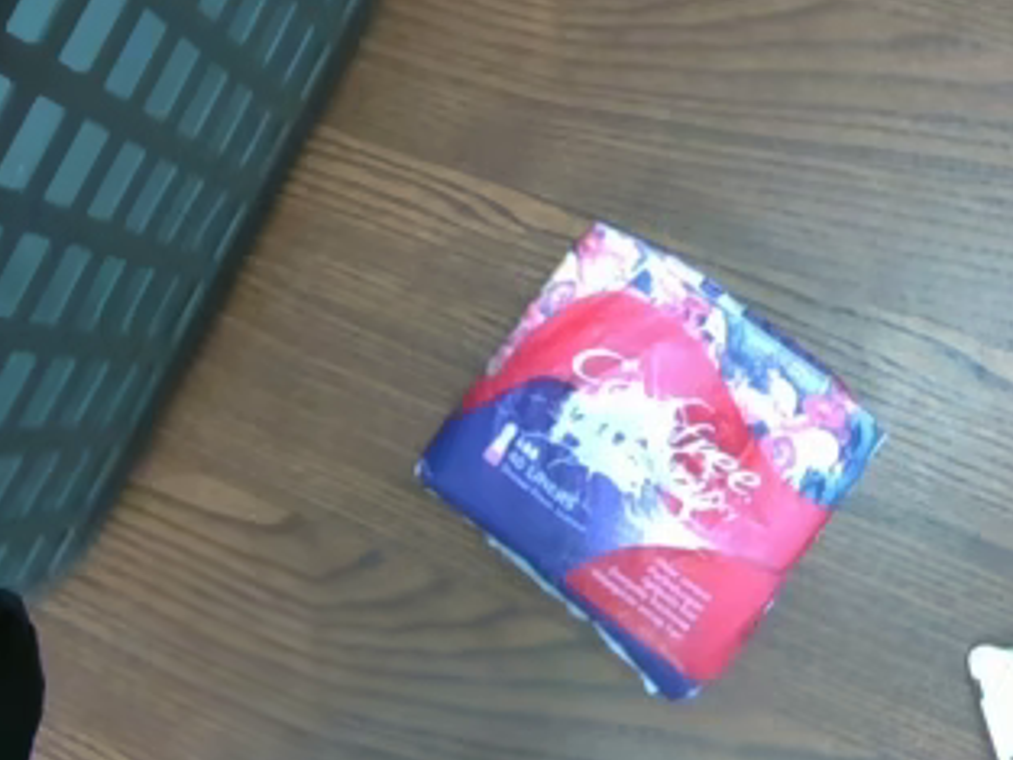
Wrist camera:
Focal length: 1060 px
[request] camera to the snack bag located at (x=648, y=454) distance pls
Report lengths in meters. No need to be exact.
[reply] Roughly 0.37m
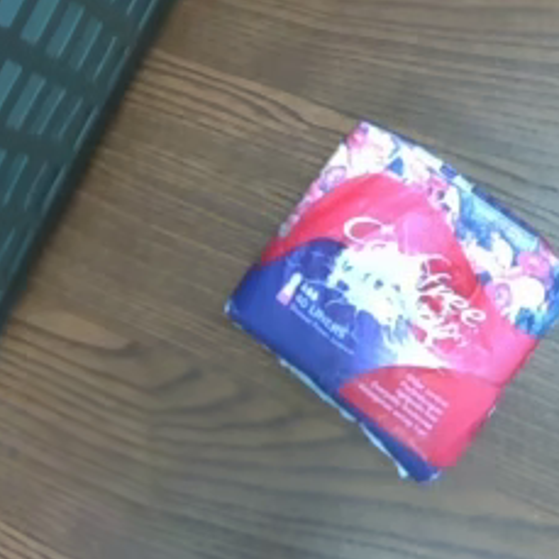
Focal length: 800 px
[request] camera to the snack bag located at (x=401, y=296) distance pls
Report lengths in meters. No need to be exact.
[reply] Roughly 0.37m
